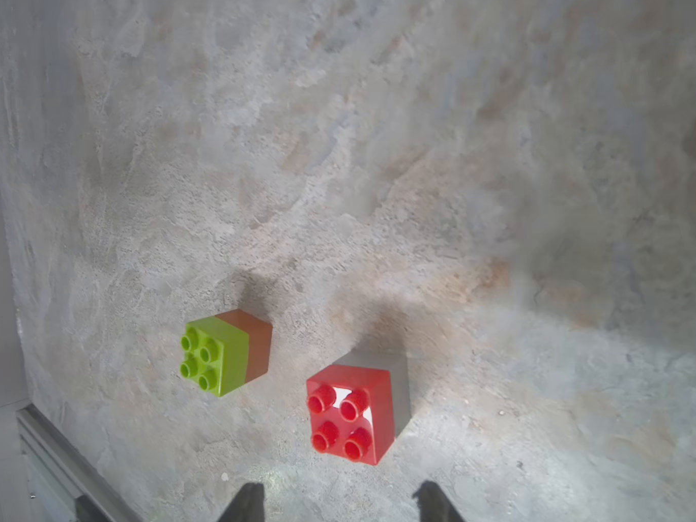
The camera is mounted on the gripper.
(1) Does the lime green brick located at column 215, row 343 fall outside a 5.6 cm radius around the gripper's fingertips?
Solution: yes
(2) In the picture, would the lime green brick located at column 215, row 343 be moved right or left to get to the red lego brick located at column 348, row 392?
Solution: right
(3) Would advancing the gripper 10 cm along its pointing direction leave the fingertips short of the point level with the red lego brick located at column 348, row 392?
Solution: no
